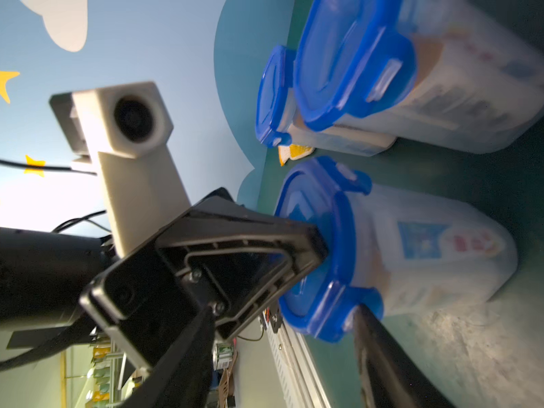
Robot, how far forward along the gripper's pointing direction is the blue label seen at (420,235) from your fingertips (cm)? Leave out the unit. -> 3.7
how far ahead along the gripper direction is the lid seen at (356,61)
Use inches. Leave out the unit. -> 1.8
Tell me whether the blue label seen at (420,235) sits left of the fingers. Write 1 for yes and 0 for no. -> 0
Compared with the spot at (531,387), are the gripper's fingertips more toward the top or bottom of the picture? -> top
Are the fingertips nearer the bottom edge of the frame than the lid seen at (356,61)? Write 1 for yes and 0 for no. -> 1
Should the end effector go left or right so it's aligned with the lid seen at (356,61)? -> right
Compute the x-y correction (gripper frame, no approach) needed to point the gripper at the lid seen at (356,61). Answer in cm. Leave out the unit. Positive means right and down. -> [3.1, -9.0]
